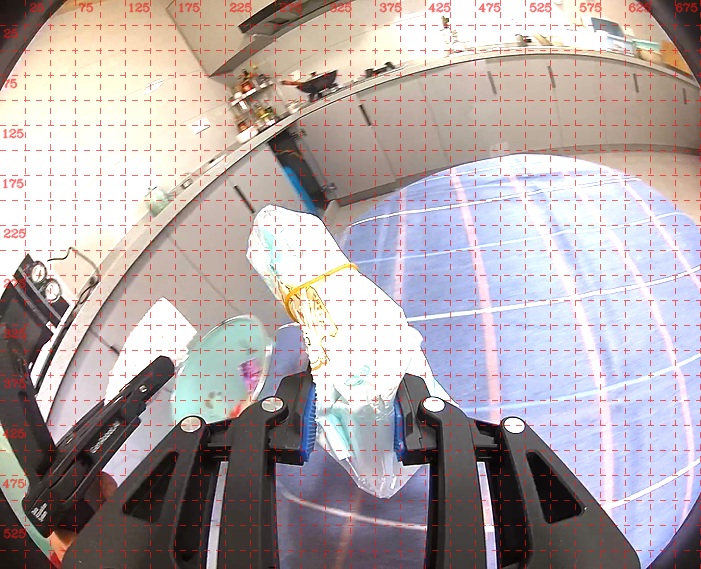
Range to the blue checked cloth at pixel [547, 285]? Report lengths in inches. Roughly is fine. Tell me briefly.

I'd say 8 inches.

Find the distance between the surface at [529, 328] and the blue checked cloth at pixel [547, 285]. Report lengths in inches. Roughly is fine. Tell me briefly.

Roughly 2 inches.

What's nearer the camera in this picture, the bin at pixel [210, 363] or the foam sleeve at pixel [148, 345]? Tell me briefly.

The foam sleeve is closest.

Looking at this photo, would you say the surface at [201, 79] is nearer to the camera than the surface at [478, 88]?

nope

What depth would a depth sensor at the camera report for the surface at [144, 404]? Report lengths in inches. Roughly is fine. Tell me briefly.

5 inches.

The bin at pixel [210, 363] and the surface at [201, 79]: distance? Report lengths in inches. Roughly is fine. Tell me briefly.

Around 85 inches, point to point.

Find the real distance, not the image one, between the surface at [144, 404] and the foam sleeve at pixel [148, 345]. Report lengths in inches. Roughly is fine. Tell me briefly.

approx 2 inches

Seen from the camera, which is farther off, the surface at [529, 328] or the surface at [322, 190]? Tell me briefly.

The surface at [322, 190] is more distant.

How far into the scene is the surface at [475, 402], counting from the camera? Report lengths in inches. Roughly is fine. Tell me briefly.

Roughly 7 inches from the viewpoint.

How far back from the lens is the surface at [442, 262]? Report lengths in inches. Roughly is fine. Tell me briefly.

Its depth is about 12 inches.

